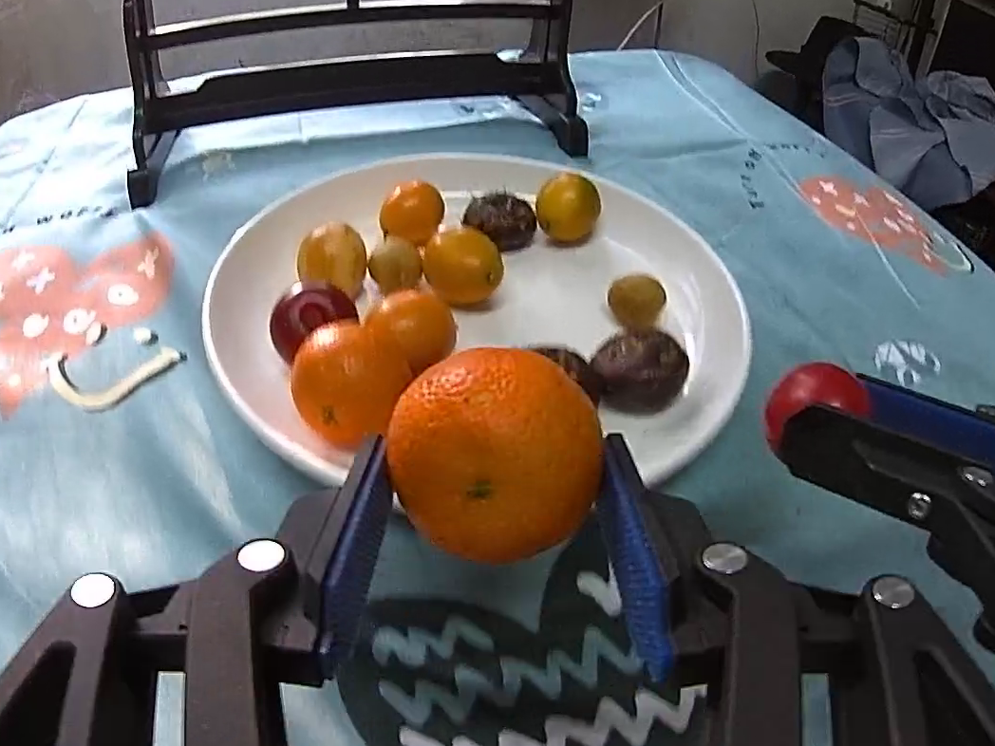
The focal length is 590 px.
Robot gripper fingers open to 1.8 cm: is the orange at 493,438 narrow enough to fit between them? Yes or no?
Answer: No
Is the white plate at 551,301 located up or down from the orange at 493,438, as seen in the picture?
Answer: Up
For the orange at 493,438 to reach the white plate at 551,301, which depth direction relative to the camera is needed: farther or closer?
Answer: Farther
